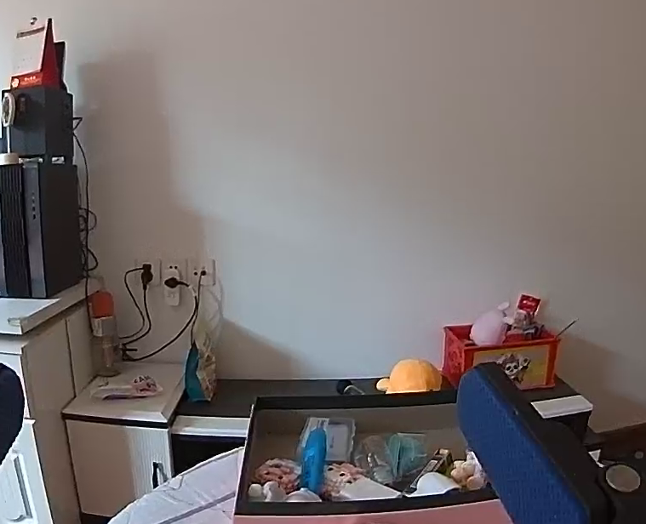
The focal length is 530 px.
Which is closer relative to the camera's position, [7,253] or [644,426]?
[7,253]

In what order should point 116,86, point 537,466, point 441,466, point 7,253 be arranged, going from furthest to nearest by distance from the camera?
1. point 116,86
2. point 7,253
3. point 441,466
4. point 537,466

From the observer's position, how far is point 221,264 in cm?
159.9

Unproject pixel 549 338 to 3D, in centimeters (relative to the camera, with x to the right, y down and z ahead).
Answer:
(70.5, 24.5, 150.8)

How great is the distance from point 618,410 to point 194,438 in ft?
5.211

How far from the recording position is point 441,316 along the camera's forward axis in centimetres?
166.8

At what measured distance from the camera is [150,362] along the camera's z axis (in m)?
1.569

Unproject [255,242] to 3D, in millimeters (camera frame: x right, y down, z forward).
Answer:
(-206, -61, 1598)

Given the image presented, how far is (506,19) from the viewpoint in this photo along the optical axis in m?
1.571

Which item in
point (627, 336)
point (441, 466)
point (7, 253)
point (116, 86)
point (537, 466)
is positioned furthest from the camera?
point (627, 336)

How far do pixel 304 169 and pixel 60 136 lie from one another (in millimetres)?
738

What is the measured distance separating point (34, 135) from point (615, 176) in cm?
189.5

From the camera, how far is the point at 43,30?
1.232 m

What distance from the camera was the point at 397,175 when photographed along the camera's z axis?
1605 millimetres

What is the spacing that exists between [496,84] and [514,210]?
413mm

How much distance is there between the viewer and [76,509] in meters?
1.261

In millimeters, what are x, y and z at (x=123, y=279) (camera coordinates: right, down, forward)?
(-625, 62, 1574)

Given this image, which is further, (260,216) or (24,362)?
(260,216)

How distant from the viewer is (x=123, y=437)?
4.103 ft

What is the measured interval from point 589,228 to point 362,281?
837mm

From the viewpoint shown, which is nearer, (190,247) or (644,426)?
(190,247)

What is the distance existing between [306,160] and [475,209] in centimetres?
56.3

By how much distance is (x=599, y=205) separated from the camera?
166.8 centimetres
